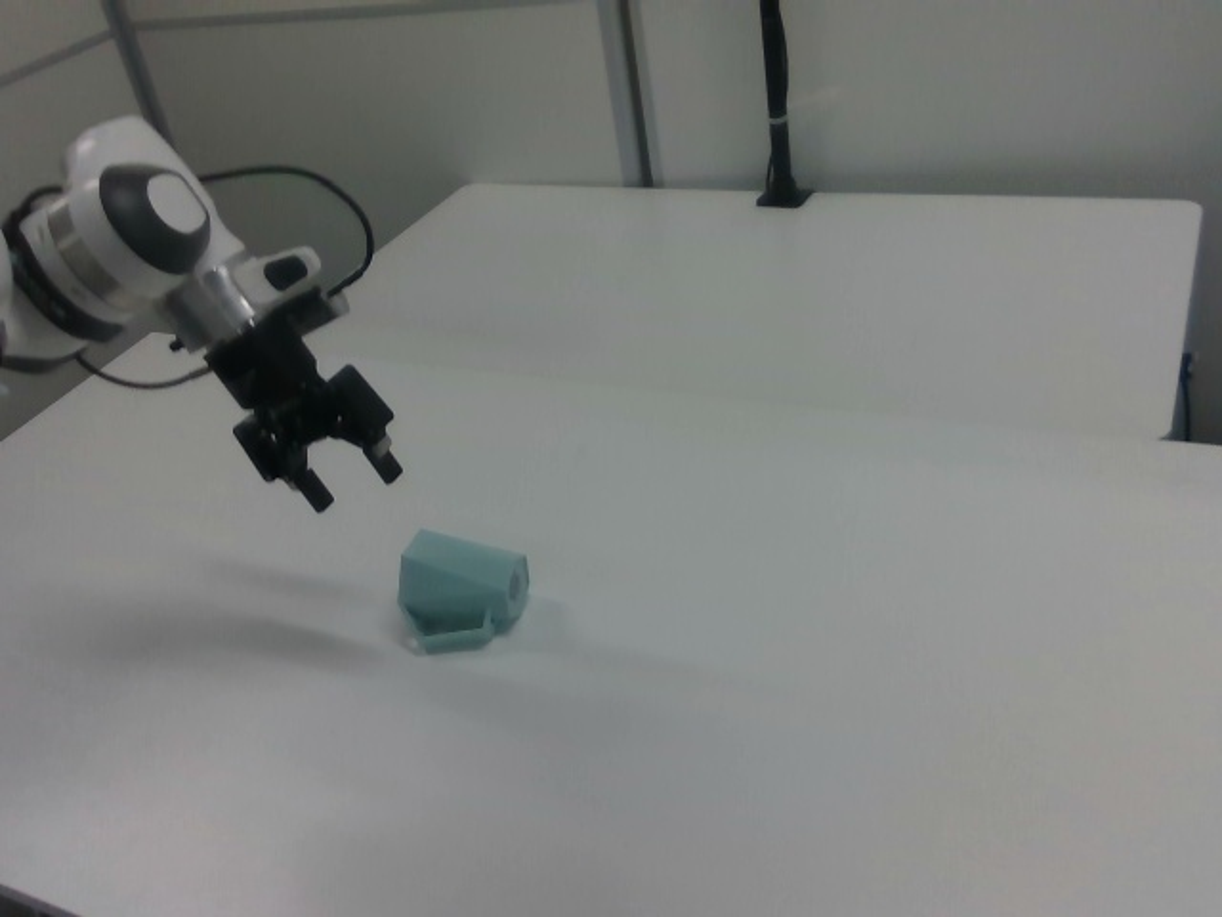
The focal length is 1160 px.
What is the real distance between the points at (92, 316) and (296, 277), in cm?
16.6
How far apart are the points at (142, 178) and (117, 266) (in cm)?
6.8
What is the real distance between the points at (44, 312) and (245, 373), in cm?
16.2
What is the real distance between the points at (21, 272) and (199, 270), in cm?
13.2
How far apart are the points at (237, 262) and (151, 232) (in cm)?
11.5
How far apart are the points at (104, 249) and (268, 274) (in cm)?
14.9
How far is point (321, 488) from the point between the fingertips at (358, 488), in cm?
4.4
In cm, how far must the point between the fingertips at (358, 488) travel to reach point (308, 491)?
4.7
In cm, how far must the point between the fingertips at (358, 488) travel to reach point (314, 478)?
4.8
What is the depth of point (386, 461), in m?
0.98
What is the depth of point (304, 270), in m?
0.95
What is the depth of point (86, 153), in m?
0.87
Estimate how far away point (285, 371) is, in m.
0.95
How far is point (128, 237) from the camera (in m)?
0.81
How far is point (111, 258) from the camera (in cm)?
81.1
